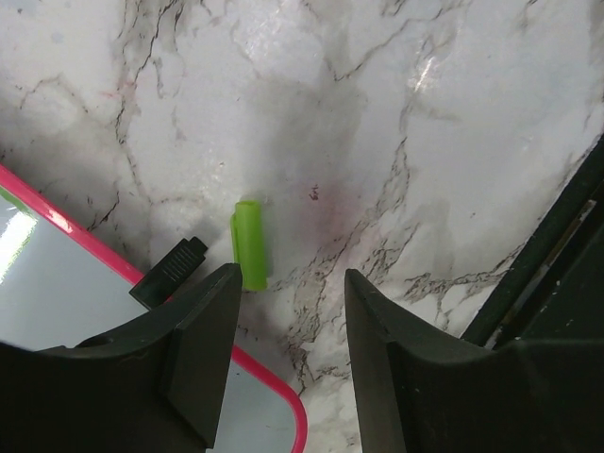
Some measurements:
<question>lateral delta fingertips to the green cap located at (246, 221)</question>
<answer>Left 2.0 centimeters</answer>
<question>How far forward, along the gripper's axis, is the green cap located at (246, 221) from the tips of the jaws?</question>
<answer>3.0 centimeters</answer>
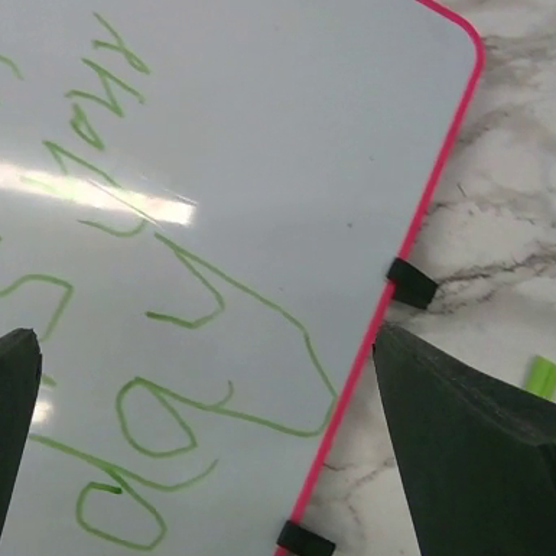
<question>lateral delta fingertips to the whiteboard located at (153, 140)</question>
<answer>Left 3.3 centimeters</answer>
<question>How far forward, along the gripper's axis, is the whiteboard located at (153, 140) from the tips of the jaws?</question>
<answer>16.7 centimeters</answer>
